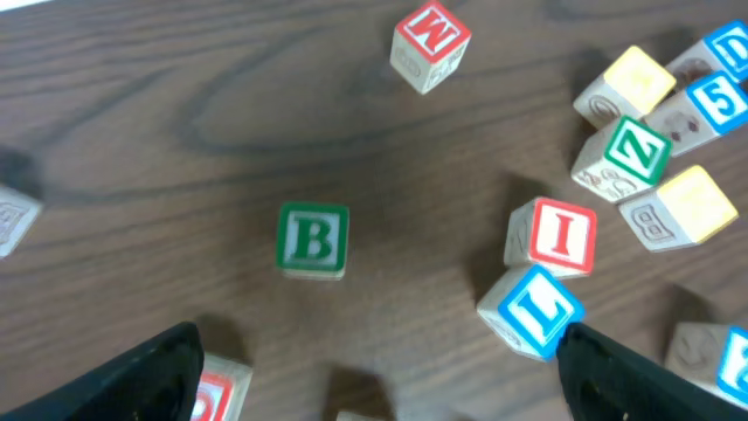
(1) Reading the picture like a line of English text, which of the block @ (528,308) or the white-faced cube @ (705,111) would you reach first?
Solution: the block
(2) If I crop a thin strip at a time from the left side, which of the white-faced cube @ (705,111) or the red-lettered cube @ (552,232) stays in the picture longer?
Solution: the white-faced cube
